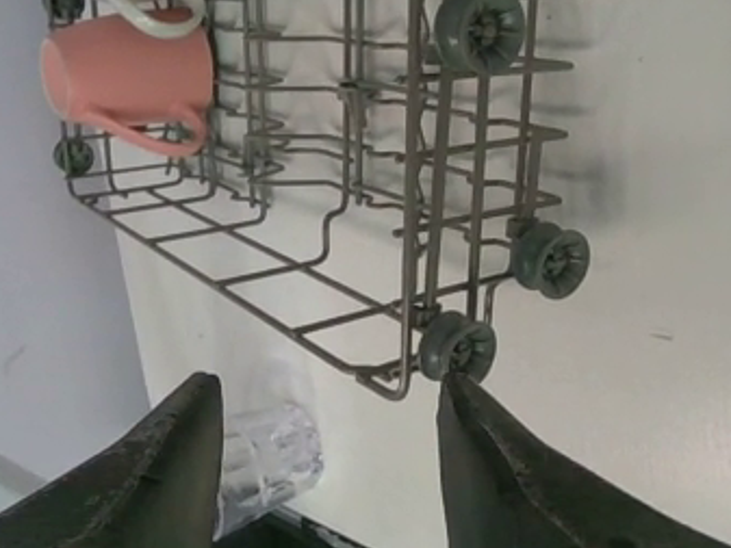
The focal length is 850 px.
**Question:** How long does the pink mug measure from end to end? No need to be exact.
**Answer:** 5 in.

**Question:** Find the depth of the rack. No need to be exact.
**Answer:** 19 in.

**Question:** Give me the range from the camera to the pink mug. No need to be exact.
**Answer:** 23 in.

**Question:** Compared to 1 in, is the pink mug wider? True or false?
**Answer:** True.

